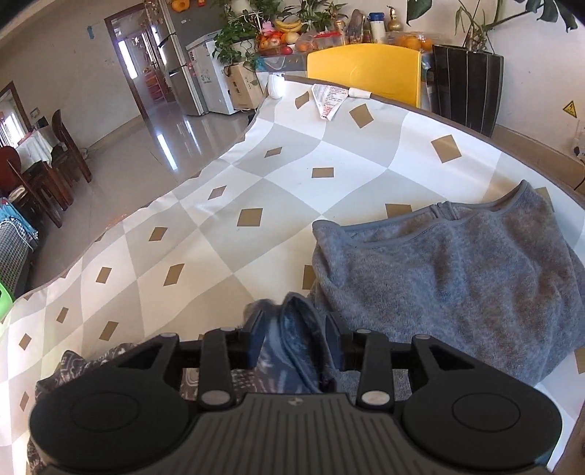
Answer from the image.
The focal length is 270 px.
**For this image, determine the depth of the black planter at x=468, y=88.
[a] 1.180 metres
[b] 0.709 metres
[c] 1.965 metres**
b

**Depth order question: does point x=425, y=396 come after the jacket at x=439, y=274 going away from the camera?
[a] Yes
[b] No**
b

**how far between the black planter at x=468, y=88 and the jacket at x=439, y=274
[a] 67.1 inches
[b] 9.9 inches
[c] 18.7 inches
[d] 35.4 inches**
d

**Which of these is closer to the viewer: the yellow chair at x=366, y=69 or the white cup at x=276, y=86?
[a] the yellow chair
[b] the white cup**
a

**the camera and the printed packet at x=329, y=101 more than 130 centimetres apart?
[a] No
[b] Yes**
a

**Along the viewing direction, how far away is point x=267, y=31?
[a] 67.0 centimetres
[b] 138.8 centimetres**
b

